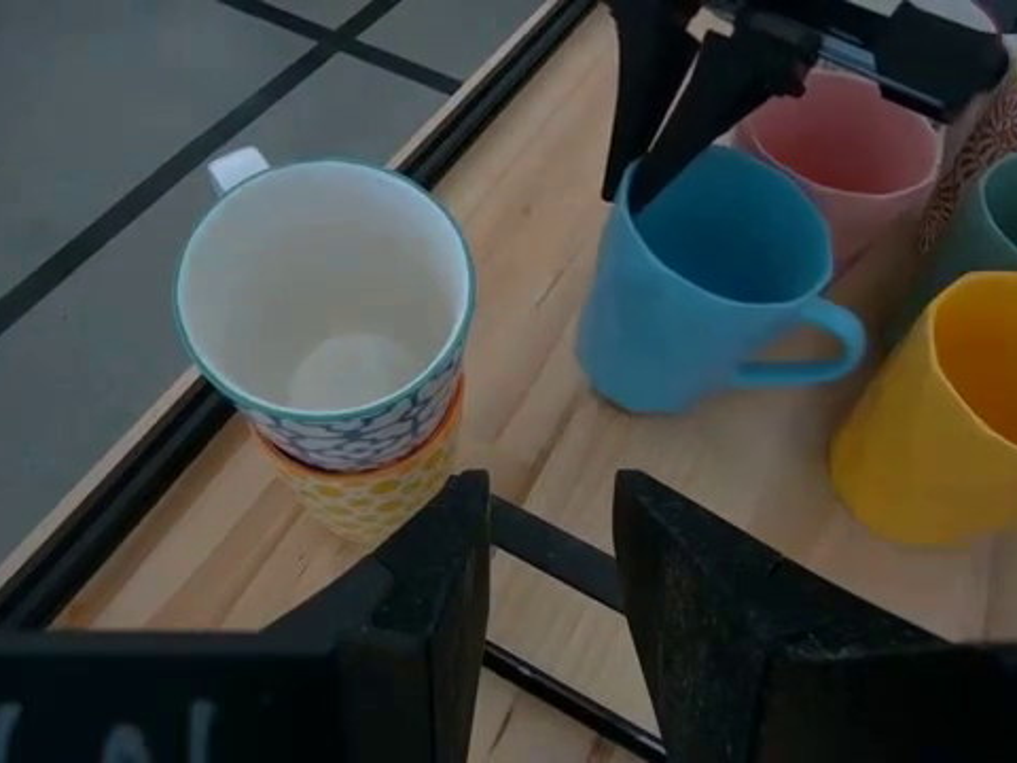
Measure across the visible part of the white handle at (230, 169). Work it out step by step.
True size ≈ 1.8 cm
Edge pixels: (212, 181), (260, 153)
Size in the image = sqrt((260 - 212)^2 + (181 - 153)^2) = 56 px
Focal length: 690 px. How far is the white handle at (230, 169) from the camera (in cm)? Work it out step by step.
Depth = focal length * true size / size in the image = 690 * 1.8 / 56 = 22.2 cm
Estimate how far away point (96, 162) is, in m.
1.669
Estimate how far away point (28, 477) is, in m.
1.238
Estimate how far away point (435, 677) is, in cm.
6.2
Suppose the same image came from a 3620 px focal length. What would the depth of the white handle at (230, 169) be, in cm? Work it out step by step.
Depth = focal length * true size / size in the image = 3620 * 1.8 / 56 = 116.4 cm
